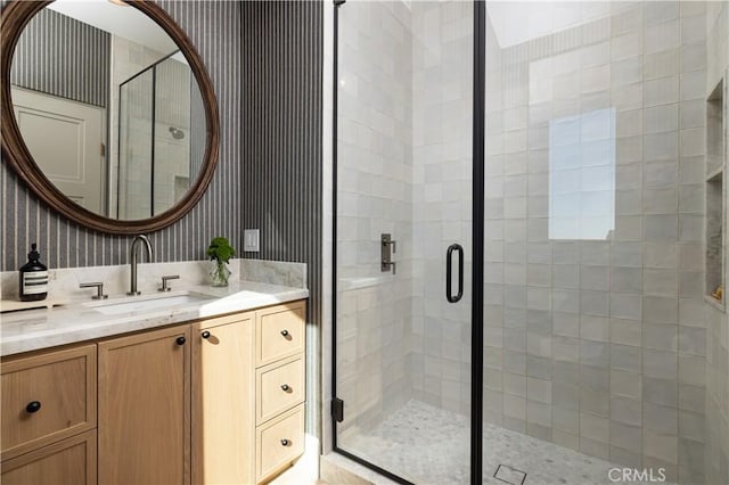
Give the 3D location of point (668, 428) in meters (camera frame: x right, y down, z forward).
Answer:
(1.48, 0.91, 1.75)

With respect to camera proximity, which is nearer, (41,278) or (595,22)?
(41,278)

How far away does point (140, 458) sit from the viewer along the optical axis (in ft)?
3.83

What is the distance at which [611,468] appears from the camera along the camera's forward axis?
6.03 ft

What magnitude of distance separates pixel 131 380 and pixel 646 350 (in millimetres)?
2251

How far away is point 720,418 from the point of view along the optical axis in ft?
4.86

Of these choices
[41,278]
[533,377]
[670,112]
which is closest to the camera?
[41,278]

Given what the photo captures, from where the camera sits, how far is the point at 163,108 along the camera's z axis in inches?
69.4

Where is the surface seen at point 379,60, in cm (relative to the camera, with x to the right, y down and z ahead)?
(8, -98, 195)

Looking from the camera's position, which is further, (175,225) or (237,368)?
(175,225)

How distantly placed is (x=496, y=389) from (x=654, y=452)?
0.76 meters

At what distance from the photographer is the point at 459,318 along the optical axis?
1.74m

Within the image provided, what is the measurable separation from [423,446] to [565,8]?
7.98 ft

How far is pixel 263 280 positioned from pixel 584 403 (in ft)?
6.13

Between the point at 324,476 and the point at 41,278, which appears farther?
the point at 324,476

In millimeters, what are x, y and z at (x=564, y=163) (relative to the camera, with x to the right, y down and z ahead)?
(1105, -437, 1987)

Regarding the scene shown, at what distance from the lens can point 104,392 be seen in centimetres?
108

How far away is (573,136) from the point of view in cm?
196

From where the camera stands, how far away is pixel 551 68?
201cm

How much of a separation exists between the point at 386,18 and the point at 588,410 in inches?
93.9

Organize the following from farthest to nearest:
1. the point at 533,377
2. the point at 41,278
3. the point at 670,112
the point at 533,377
the point at 670,112
the point at 41,278

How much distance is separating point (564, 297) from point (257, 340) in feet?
5.37

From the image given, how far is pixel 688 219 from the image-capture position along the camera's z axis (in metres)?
1.69
